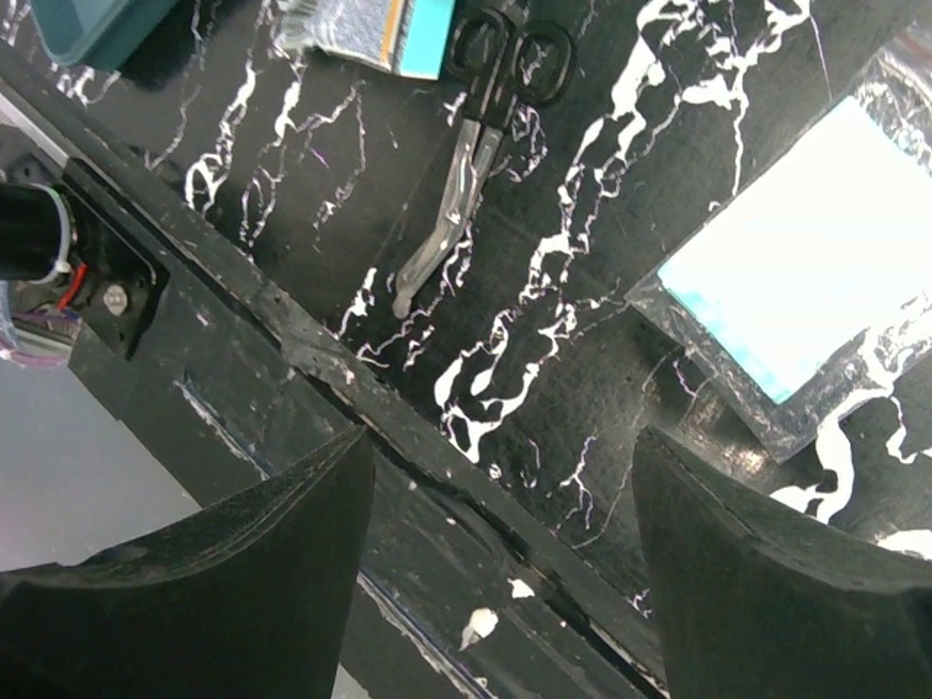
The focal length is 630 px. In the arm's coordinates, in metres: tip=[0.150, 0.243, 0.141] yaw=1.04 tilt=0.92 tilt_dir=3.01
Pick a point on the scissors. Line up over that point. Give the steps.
Scissors: at (497, 72)
Going straight down, the gripper lands at: (642, 385)
Error right in the picture: about -0.062 m
Error up in the picture: about 0.136 m
Picture right, in the arm's axes = (cos(yaw), sin(yaw)) = (cos(1.04), sin(1.04)) = (0.506, 0.862)
Picture up, in the arm's axes = (-sin(yaw), cos(yaw)) = (-0.862, 0.506)
Move = error right * picture right + error up * picture up = -0.062 * (0.506, 0.862) + 0.136 * (-0.862, 0.506) = (-0.149, 0.015) m
Goal = tip + move = (0.150, 0.243) + (-0.149, 0.015) = (0.001, 0.258) m
Distance to move = sqrt((-0.149)^2 + 0.015^2) = 0.150 m
Lined up to begin with (within 0.02 m)? 0.150 >= 0.02, so no
